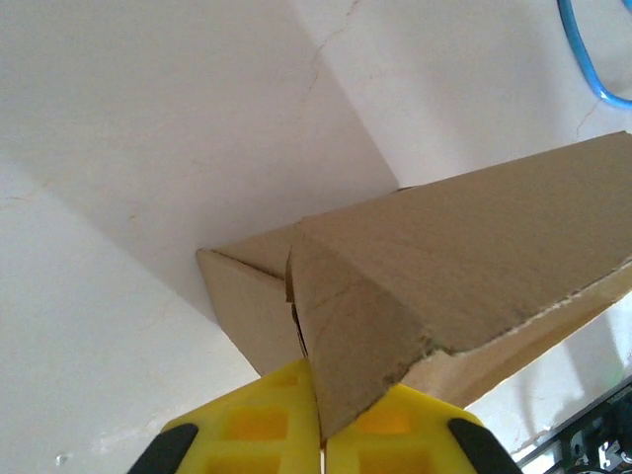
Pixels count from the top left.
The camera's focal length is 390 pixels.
To grab the blue stethoscope, do I steer left or right? Tell me briefly.
Answer: The blue stethoscope? right.
What is the current distance between the fingertips and the box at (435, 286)? Tell me briefly.
Answer: Looks like 1.6 inches.
How far ahead along the tool axis is the blue stethoscope from the TCP? Tell me briefly.
Answer: 13.3 inches in the pointing direction.
For the tool to point directly at the blue stethoscope, does it move up or down in the camera picture? Tell me briefly.
Answer: Up in the wrist-cam view.
